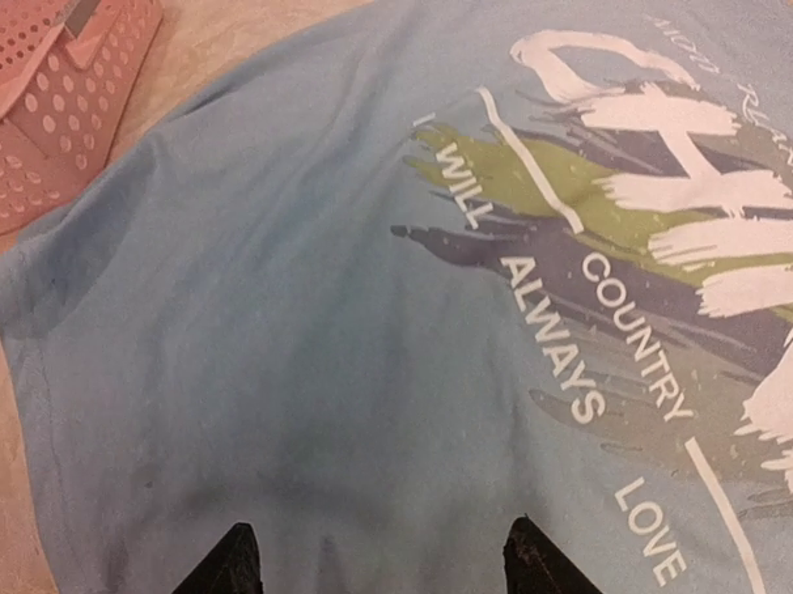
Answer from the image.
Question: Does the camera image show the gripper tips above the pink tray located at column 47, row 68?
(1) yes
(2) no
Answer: (2) no

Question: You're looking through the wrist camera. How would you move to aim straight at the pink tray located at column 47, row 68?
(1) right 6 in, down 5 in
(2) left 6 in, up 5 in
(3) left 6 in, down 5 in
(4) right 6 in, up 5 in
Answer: (2) left 6 in, up 5 in

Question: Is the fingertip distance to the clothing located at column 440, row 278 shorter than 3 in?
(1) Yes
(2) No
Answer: (2) No

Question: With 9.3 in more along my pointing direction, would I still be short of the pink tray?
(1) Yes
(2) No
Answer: (2) No

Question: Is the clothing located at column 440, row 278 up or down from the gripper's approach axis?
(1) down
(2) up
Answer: (2) up

